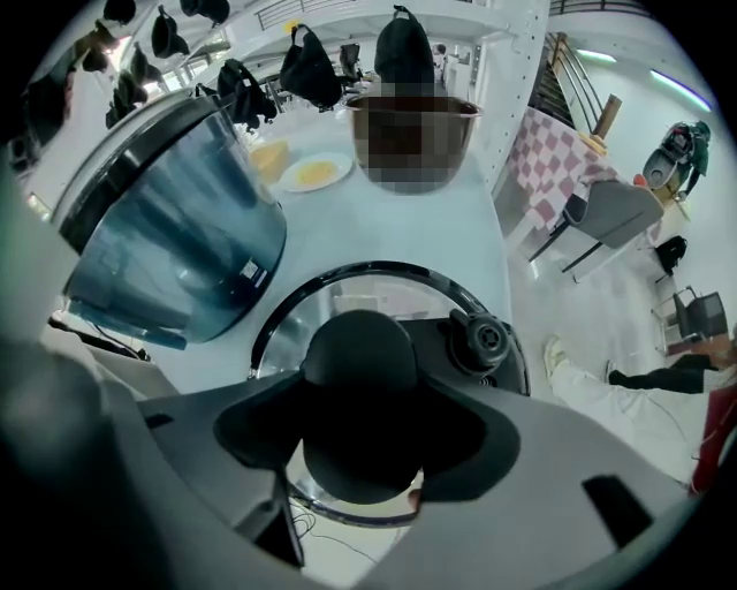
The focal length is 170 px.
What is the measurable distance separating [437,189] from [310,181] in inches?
9.33

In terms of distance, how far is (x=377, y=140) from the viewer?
194 millimetres

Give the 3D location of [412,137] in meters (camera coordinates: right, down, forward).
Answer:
(0.058, -0.193, 0.175)

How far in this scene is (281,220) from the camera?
0.723 feet

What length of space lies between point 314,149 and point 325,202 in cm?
26.0

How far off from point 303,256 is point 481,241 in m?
0.251

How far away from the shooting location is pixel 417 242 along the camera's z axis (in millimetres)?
223

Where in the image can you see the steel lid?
(344, 288)

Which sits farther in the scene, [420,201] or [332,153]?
[332,153]

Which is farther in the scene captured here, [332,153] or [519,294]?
[519,294]

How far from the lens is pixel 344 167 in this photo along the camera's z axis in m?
0.307

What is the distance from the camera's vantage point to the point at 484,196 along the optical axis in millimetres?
254

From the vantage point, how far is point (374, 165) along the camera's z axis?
240 mm

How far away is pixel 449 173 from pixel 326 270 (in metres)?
0.246

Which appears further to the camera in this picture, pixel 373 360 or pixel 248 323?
pixel 248 323

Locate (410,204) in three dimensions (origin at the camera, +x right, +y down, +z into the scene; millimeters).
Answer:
(69, -135, 255)

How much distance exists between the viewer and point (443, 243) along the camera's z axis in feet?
0.719

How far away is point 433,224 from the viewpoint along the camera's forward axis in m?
0.235
